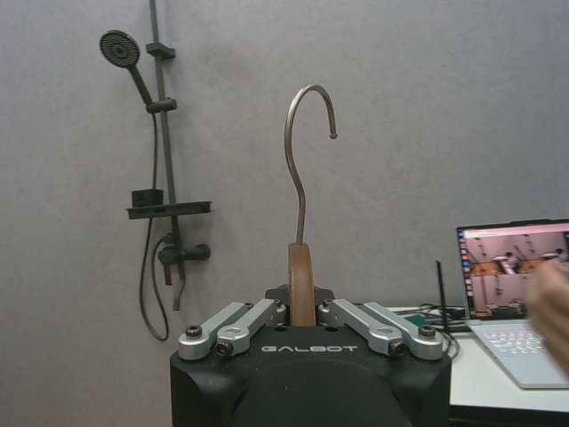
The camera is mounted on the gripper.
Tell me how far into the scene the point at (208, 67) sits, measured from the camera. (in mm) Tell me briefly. The point at (208, 67) lies at roughly 1199 mm from the camera.
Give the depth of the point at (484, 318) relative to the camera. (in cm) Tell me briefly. The point at (484, 318) sits 82.1 cm from the camera.
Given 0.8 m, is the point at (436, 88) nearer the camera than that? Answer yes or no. no
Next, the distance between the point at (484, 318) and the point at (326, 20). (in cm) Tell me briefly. The straight-line distance between the point at (484, 318) and the point at (326, 20) is 95.4 cm.
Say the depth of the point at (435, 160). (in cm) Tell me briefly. The depth of the point at (435, 160) is 104.1 cm.
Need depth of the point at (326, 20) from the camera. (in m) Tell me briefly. Looking through the camera, the point at (326, 20) is about 1.087 m away.
